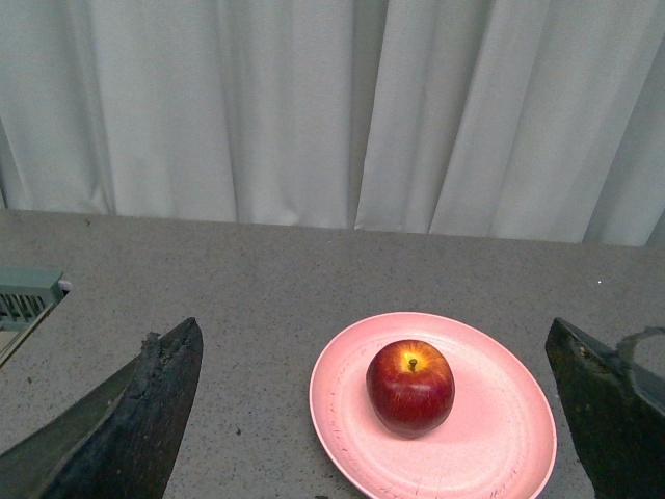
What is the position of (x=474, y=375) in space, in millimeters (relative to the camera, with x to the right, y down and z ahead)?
(152, 128, 441)

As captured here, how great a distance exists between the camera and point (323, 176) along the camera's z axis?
0.663 meters

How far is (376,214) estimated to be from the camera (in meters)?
0.696

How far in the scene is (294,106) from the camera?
0.604 meters

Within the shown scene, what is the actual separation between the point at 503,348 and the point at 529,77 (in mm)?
376

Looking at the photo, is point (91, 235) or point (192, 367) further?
point (91, 235)

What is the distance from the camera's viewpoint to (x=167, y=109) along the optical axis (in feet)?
1.999

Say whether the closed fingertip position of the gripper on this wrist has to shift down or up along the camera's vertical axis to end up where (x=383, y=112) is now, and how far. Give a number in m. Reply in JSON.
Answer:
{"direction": "up", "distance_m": 0.223}

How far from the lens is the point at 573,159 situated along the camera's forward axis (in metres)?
0.633

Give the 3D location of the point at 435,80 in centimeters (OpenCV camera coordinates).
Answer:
(14.8, -24.8, 58.4)

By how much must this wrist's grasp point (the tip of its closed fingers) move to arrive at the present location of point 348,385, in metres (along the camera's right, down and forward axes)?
(0.007, 0.113, 0.320)

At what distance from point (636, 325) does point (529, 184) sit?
9.98 inches

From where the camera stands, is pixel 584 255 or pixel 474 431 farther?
pixel 584 255

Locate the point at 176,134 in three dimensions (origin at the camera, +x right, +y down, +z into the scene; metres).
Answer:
(-0.237, -0.185, 0.631)

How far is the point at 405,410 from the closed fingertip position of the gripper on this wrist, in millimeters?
270

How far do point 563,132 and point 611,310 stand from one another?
26.5 centimetres

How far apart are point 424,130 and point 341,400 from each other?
0.416m

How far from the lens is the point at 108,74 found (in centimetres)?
58.2

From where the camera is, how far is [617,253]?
0.698 m

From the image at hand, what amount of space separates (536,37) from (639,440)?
0.602 m

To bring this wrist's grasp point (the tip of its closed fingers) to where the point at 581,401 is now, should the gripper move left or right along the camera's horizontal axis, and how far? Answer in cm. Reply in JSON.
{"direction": "right", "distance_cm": 4.2}

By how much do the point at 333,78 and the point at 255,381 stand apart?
1.357ft

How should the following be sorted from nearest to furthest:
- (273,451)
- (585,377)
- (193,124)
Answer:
(585,377), (273,451), (193,124)

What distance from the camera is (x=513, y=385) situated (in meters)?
0.423

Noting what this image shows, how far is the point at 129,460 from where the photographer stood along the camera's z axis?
2.74 inches

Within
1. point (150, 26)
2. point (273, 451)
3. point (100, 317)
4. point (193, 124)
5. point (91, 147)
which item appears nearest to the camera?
point (273, 451)

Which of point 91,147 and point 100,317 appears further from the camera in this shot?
point 91,147
